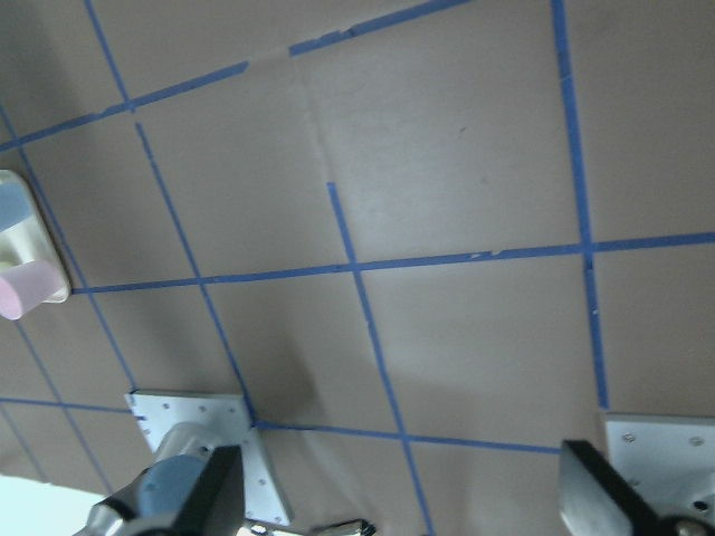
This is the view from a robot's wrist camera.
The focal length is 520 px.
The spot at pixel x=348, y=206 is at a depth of 0.559 m.
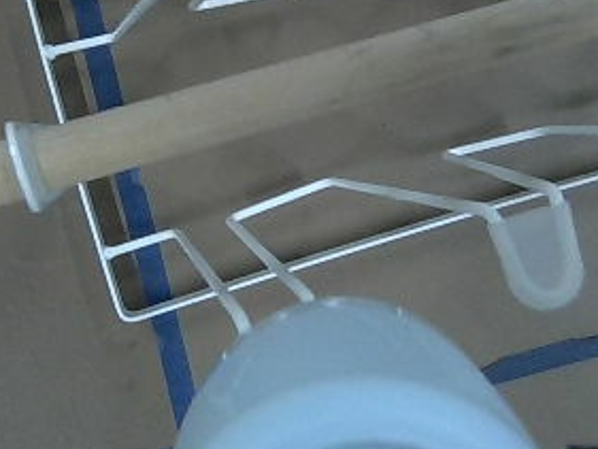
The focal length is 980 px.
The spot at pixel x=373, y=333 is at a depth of 0.152 m.
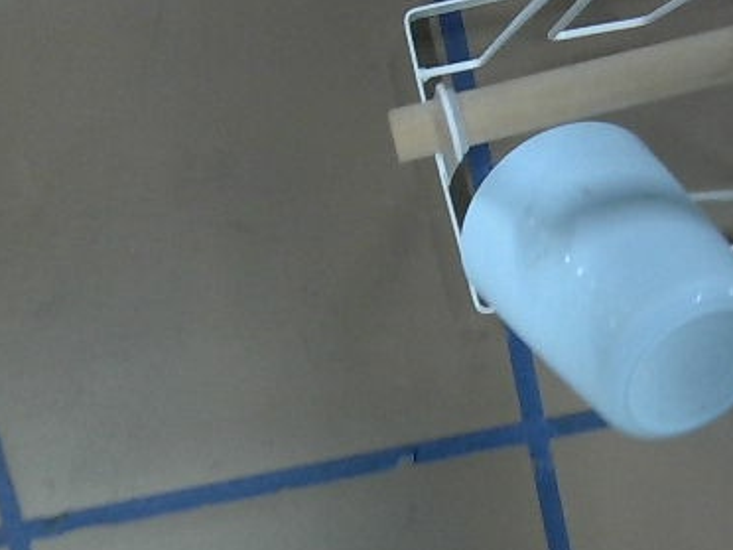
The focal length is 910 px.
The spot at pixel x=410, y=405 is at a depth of 0.402 m.
